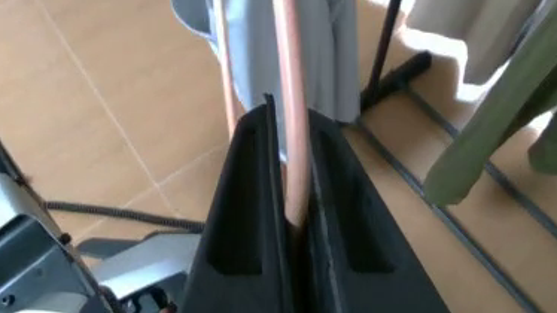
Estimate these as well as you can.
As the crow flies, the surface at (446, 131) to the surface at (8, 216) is 957 millimetres.
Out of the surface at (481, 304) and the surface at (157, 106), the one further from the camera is the surface at (157, 106).
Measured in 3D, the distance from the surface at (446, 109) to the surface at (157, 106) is 702 millimetres.
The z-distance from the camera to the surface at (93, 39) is 1318 millimetres.
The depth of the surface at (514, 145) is 1093 millimetres.
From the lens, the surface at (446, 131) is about 1123 millimetres away.
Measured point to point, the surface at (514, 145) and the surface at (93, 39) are 1106 millimetres apart.
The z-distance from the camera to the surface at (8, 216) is 390 millimetres.
